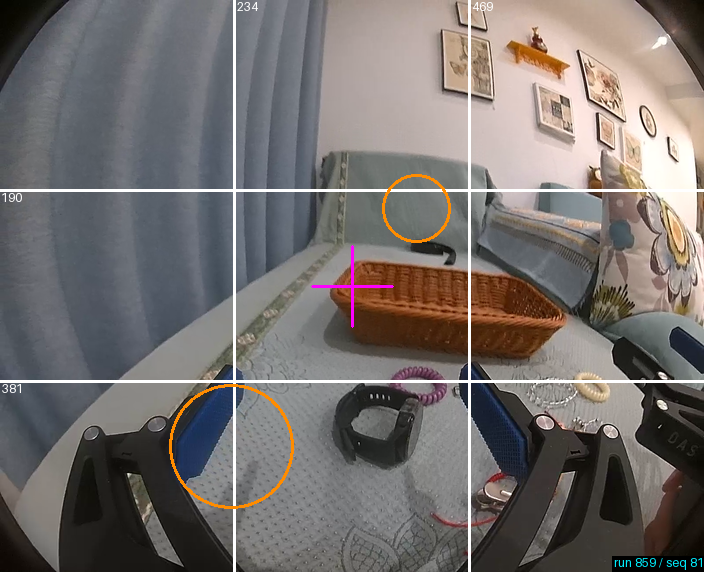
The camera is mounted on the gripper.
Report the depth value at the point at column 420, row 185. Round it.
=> 114 cm
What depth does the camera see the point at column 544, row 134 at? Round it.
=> 109 cm
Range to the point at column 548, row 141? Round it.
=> 110 cm
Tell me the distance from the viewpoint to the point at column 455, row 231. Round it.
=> 113 cm
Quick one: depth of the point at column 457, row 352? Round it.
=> 30 cm
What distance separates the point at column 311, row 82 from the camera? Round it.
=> 97 cm
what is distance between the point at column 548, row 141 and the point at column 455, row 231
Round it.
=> 93 cm
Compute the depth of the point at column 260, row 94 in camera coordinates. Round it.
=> 59 cm
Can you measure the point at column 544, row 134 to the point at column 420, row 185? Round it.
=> 93 cm
